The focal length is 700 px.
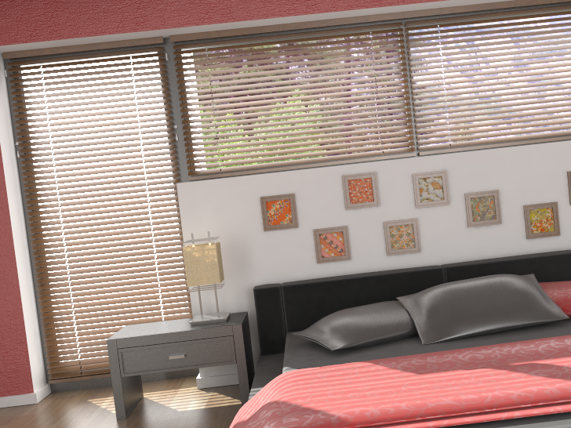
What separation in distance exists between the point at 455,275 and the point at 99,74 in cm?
244

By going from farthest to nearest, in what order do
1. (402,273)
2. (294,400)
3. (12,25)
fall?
(12,25)
(402,273)
(294,400)

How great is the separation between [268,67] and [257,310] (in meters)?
1.49

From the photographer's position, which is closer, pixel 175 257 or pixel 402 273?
pixel 402 273

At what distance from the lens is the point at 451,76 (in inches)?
168

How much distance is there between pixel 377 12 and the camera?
420 cm

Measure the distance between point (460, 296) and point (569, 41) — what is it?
1977 millimetres

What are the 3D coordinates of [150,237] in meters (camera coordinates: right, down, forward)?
(-0.84, 0.15, 4.40)

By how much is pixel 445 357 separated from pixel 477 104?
6.90 feet

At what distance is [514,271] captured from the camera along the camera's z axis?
3828 millimetres

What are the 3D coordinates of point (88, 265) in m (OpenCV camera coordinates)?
(-1.21, 0.32, 4.35)

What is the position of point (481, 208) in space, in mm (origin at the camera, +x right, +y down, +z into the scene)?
(1144, -30, 4008)

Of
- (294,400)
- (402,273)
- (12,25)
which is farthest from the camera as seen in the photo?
(12,25)

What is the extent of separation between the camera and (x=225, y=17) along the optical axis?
4.11m

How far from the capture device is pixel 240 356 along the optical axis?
3.62 metres

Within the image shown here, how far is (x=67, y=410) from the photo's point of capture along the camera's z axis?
13.0ft

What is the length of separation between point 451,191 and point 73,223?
7.62ft

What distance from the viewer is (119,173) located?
435 centimetres

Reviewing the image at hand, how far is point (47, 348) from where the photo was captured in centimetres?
438

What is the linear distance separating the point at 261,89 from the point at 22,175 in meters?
1.54

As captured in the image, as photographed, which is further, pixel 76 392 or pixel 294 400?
pixel 76 392

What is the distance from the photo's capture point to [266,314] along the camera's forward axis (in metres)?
3.87
